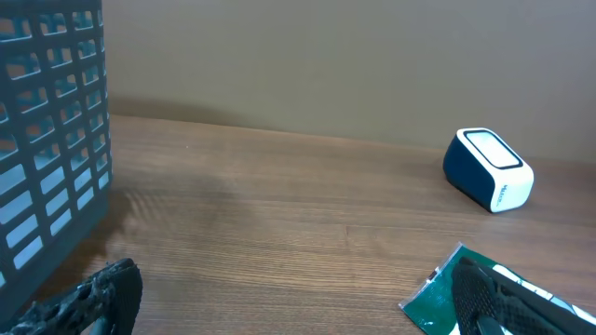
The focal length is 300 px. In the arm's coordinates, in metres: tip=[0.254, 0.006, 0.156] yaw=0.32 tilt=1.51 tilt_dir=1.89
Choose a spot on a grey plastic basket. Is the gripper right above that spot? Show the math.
Grey plastic basket: at (54, 116)
Going straight down, the gripper lands: below the image
Gap right in the image ≈ -0.188 m
Gap up in the image ≈ 0.153 m
Image right, in the arm's axes = (cos(yaw), sin(yaw)) = (cos(0.32), sin(0.32)) = (0.949, 0.315)
Image up, in the arm's axes = (-sin(yaw), cos(yaw)) = (-0.315, 0.949)
Move = gap right × image right + gap up × image up = -0.188 × (0.949, 0.315) + 0.153 × (-0.315, 0.949) = (-0.227, 0.086) m
New position = tip + move = (0.254, 0.006) + (-0.227, 0.086) = (0.027, 0.092) m
Length of the move = √((-0.227)² + 0.086²) = 0.243 m
Lined up (within 0.02 m)? 0.243 ≥ 0.02, so no
